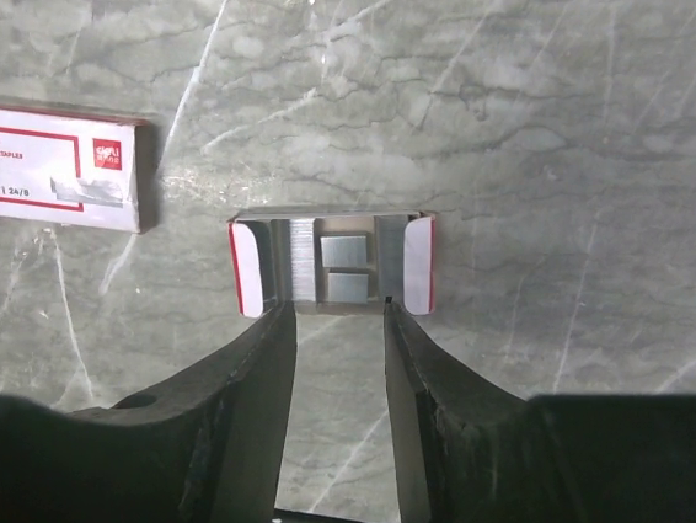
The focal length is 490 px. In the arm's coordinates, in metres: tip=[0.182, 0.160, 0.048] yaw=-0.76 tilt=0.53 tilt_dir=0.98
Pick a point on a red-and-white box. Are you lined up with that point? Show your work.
Red-and-white box: pixel (55, 166)
Spot straight below the gripper: (352, 267)
Offset right in the picture ~ -0.103 m
Offset up in the picture ~ 0.039 m
Picture right, in the arm's axes = (cos(yaw), sin(yaw)) = (cos(-0.76), sin(-0.76)) = (0.725, -0.689)
Picture up, in the arm's axes = (-sin(yaw), cos(yaw)) = (0.689, 0.725)
Move = offset right * picture right + offset up * picture up = -0.103 * (0.725, -0.689) + 0.039 * (0.689, 0.725) = (-0.048, 0.099) m
Target = tip + move = (0.182, 0.160) + (-0.048, 0.099) = (0.134, 0.259) m
Distance to move = sqrt((-0.048)**2 + 0.099**2) = 0.110 m
Lined up (within 0.02 m)? 0.110 >= 0.02, so no
